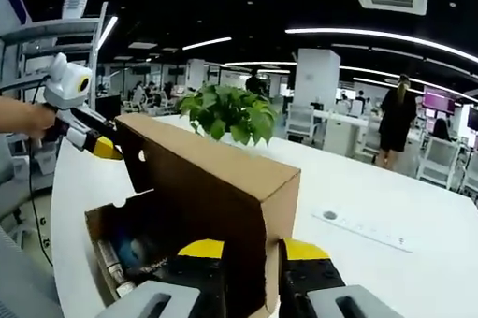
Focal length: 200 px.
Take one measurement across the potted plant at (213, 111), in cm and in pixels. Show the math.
Real size ≈ 36.1 cm
Endpoints: (177, 106), (274, 120)
Size in pixels = √((274 − 177)² + (120 − 106)²) = 98 px
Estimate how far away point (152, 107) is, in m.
5.31
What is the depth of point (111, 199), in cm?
42.0
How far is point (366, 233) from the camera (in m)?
0.39
